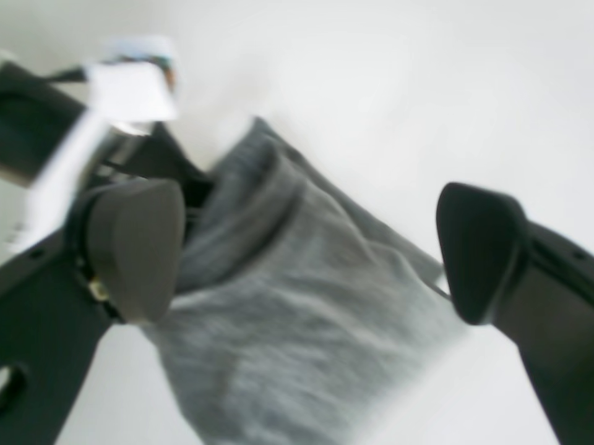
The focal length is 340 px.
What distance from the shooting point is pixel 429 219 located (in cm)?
30.4

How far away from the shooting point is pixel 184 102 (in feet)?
1.104

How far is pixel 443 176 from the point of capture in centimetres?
31.2

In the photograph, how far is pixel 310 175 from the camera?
12.37 inches

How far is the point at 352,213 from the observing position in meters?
0.310
